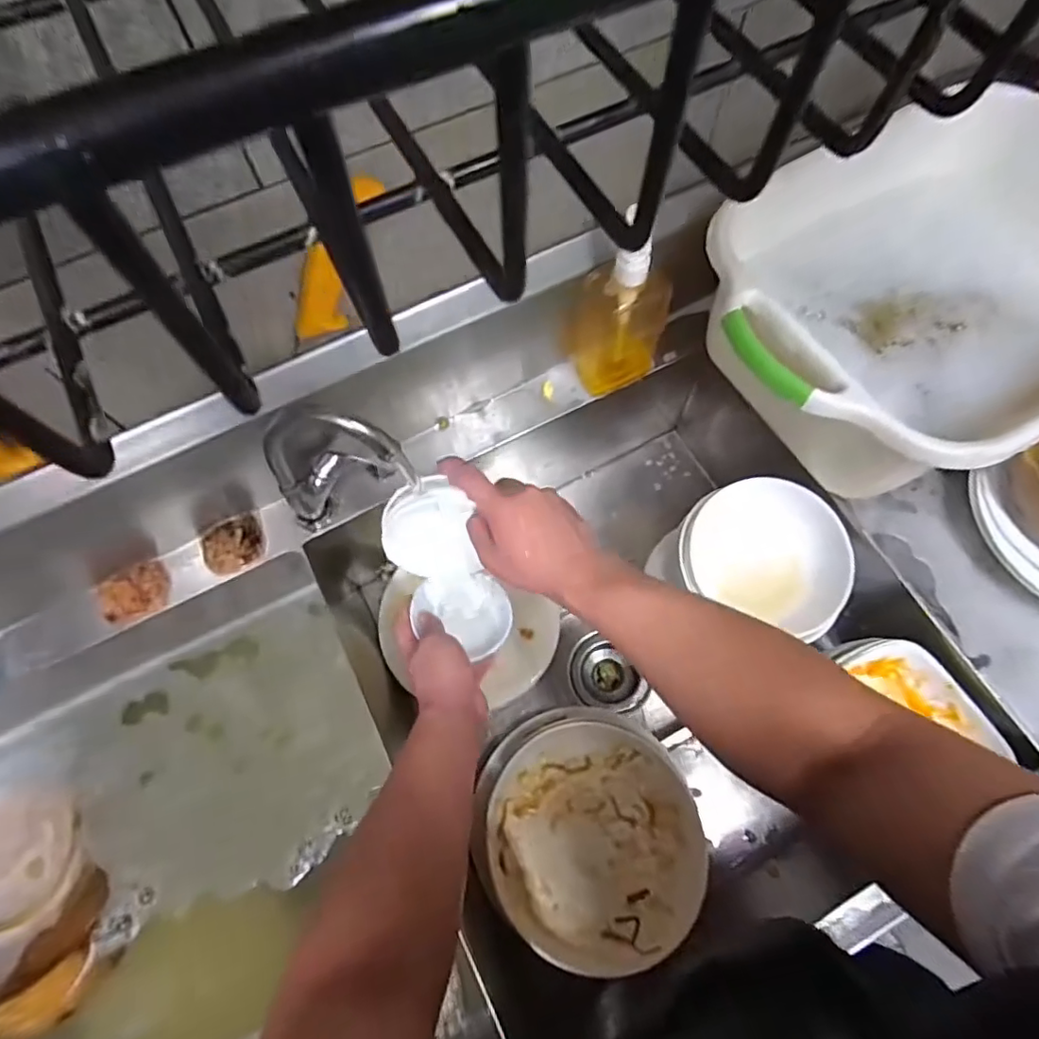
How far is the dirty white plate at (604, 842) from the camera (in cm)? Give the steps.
Opposite edges: (593, 709), (593, 979)
Physical size ≈ 28.9 cm
Size in pixels = 979 − 709 = 270 px
Focal length ≈ 570 px
Depth = focal length × physical size ÷ size in pixels = 570 × 28.9 ÷ 270 = 61.0 cm
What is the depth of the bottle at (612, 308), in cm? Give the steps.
Opposite edges: (618, 248), (618, 389)
Physical size ≈ 15.1 cm
Size in pixels = 389 − 248 = 141 px
Depth = focal length × physical size ÷ size in pixels = 570 × 15.1 ÷ 141 = 61.0 cm
